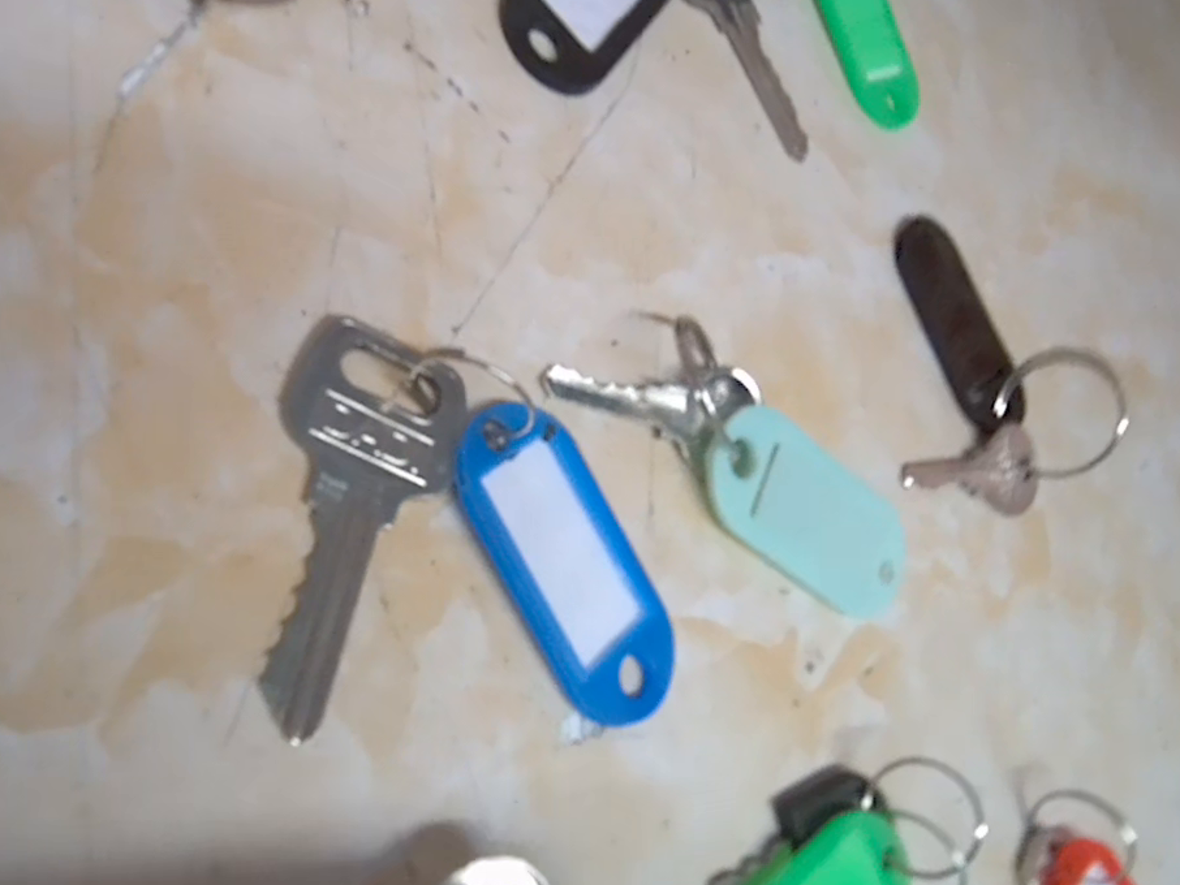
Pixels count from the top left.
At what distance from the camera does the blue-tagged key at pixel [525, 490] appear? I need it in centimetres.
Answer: The depth is 13 centimetres.
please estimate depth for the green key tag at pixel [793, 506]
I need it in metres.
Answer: It's 0.16 metres away.
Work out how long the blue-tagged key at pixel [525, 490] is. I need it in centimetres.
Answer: It's about 5 centimetres long.
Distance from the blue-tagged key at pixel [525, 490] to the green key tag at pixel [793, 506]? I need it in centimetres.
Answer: approx 6 centimetres
